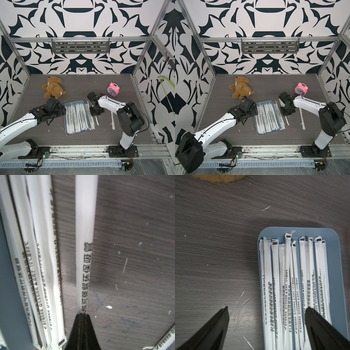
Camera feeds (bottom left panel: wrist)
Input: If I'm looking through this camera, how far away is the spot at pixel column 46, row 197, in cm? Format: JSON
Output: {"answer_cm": 7.6}
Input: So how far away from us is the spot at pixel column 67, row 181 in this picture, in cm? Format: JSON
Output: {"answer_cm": 7.9}
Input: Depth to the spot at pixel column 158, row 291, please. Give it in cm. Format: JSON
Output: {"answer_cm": 11.8}
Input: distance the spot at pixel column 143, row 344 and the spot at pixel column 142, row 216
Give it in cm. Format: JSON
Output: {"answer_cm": 17.5}
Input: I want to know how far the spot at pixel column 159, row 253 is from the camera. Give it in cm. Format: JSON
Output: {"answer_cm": 10.1}
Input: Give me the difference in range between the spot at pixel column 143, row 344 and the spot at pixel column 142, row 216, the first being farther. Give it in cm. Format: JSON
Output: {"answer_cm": 6.5}
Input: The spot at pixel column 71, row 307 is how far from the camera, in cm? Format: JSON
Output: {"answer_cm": 12.7}
